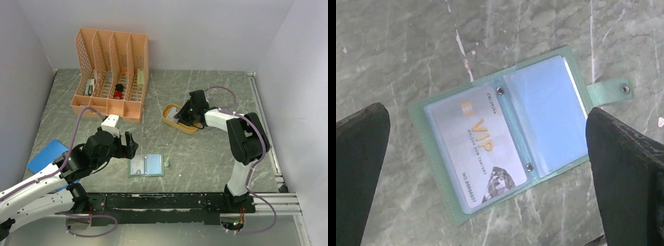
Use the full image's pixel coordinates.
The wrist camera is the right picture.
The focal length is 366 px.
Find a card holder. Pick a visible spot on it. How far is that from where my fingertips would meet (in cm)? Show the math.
Where the fingertips would meet: at (486, 112), depth ≈ 14.9 cm
Card holder: at (503, 133), depth ≈ 30.9 cm
Ahead = object depth − fingertip depth = 30.9 − 14.9 = 16.0 cm
Right of the fingertips ≈ 0.8 cm
Down from the fingertips ≈ 3.7 cm
Distance = √(ahead² + right² + down²) = √(16.0² + 0.8² + 3.7²) = 16.4 cm
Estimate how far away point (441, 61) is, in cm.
31.5
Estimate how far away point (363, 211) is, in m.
0.121
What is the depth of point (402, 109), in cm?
30.0
